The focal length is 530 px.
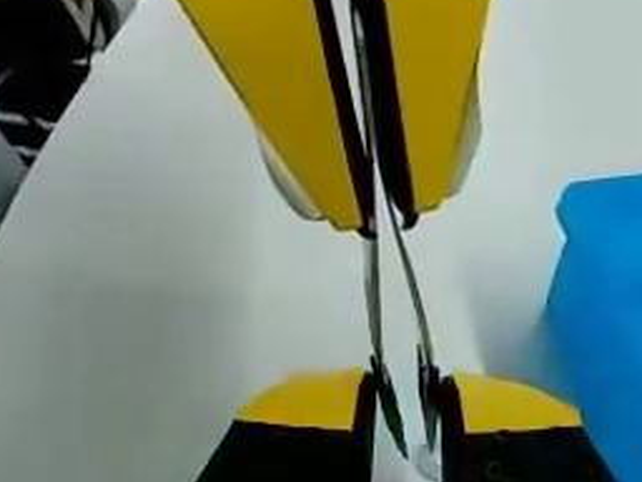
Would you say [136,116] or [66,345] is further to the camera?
[136,116]

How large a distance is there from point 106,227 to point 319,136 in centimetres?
18.8

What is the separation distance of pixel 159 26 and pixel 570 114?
0.307 meters

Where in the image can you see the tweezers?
(417, 305)

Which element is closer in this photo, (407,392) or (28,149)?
(407,392)

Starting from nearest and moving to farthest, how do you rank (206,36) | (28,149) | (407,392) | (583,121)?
(206,36), (407,392), (583,121), (28,149)

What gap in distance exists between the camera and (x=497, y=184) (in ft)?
0.767

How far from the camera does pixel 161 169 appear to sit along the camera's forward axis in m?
0.256

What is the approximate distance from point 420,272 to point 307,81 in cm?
14.6

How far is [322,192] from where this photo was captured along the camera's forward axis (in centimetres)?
7.0

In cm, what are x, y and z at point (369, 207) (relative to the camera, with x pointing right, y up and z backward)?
(0.7, 0.5, -7.3)

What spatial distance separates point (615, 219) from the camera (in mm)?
157

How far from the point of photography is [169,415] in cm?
16.7

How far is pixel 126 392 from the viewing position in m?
0.172

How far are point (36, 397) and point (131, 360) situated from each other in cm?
4.1

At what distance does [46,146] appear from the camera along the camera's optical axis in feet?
0.904

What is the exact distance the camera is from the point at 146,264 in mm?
213

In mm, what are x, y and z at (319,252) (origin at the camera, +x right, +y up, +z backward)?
(-1, -5, -214)
